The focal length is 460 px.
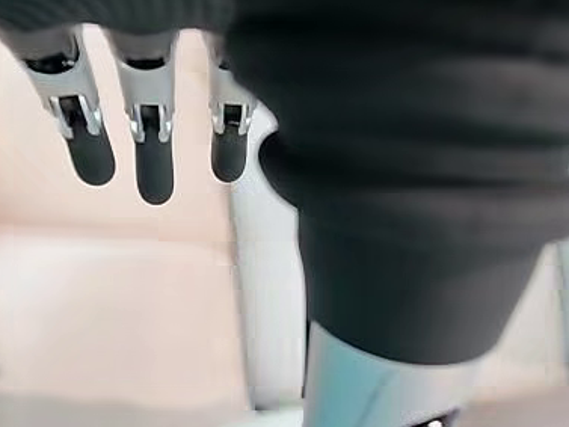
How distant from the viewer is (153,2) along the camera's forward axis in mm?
66

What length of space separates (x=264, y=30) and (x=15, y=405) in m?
0.255

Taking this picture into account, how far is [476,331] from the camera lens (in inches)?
2.49

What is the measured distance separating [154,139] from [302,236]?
113 mm

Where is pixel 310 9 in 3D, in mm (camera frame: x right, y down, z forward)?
(2, -22, 54)

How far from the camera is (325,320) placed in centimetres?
6.7

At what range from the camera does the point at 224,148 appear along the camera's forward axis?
15.6 centimetres

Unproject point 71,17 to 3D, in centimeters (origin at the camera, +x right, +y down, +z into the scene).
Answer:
(-3.3, -3.0, 7.1)

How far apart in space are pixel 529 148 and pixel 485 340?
2.5 centimetres

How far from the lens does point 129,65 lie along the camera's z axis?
12.5 cm

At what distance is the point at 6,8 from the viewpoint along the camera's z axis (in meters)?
0.069

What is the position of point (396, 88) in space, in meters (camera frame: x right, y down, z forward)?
(0.011, -0.013, 0.053)

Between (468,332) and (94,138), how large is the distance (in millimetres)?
128

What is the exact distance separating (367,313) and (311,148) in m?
0.023

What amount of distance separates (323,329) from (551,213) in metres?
0.032

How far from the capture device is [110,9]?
69 millimetres

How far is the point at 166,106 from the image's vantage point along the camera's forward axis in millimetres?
155

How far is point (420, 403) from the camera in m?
0.067
